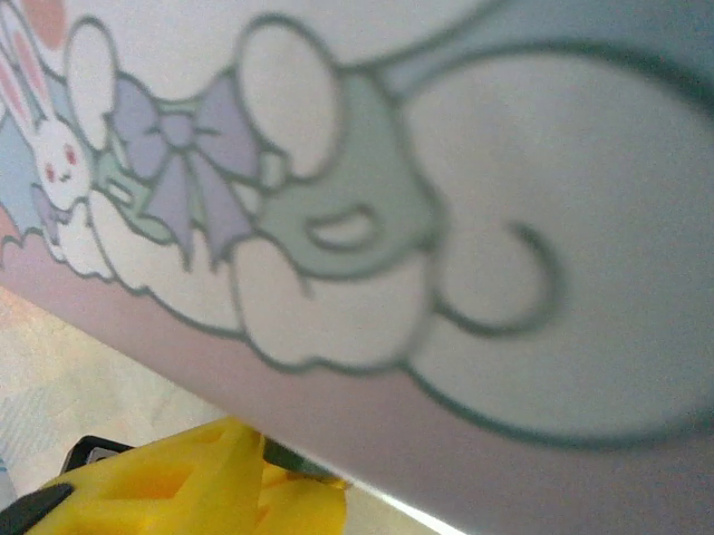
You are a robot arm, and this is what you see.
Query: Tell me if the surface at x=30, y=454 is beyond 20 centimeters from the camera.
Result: Yes.
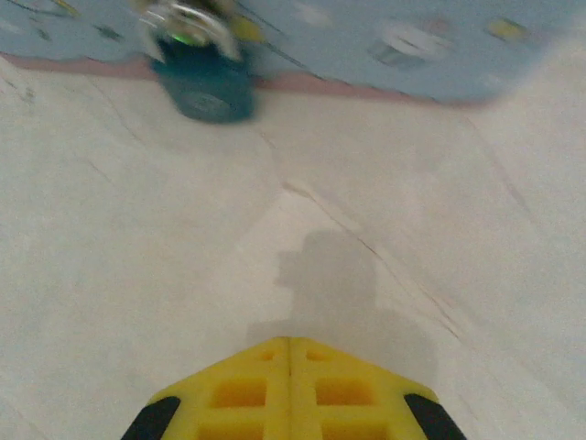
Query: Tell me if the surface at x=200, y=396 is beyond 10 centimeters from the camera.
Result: No.
